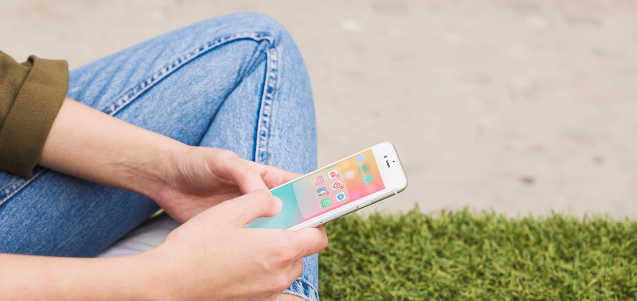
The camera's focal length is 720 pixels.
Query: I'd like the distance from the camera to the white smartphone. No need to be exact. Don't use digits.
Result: Forty-eight centimetres.
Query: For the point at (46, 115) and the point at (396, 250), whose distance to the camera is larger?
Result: The point at (396, 250).
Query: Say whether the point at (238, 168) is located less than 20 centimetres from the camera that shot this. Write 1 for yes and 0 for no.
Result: 0
